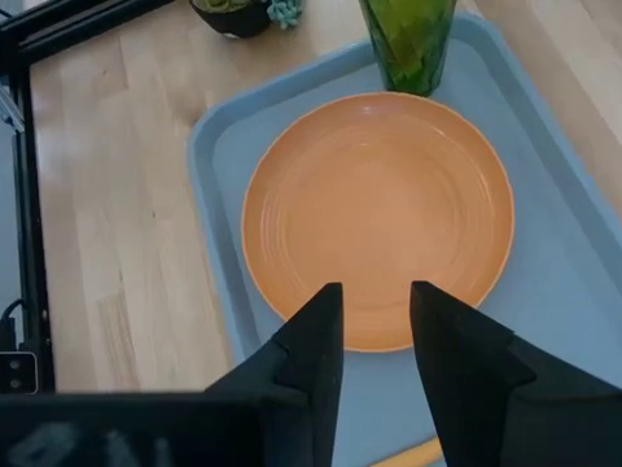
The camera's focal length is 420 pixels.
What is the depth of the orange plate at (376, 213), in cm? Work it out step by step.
Actual span ≈ 25.0 cm
Opposite edges: (259, 291), (492, 147)
Span in the image = √((492 − 259)² + (291 − 147)²) = 274 px
Distance = focal length × actual span ÷ span in the image = 420 × 25.0 ÷ 274 = 38.3 cm
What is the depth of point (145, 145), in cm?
50.4
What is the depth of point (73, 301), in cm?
46.2
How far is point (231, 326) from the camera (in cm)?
39.1
